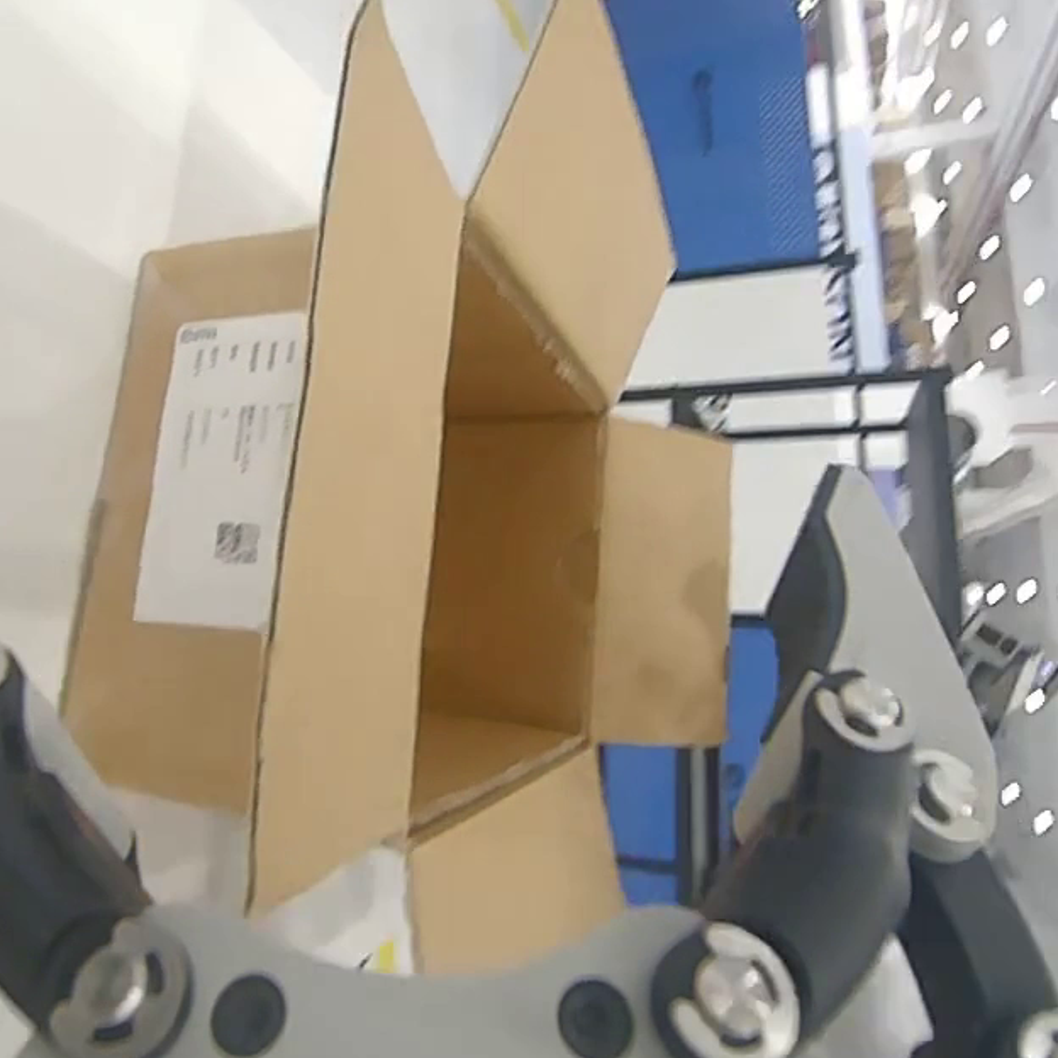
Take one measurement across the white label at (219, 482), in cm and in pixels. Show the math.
True size ~ 12.7 cm
Edge pixels: (199, 624), (243, 317)
Apparent size = sqrt((243 - 199)**2 + (624 - 317)**2) = 310 px
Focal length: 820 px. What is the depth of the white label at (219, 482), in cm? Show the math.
Depth = focal length * true size / apparent size = 820 * 12.7 / 310 = 33.6 cm
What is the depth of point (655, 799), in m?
3.016
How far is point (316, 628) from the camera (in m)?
0.192
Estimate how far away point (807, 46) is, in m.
3.307
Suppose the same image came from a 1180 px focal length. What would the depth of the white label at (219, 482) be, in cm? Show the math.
Depth = focal length * true size / apparent size = 1180 * 12.7 / 310 = 48.3 cm
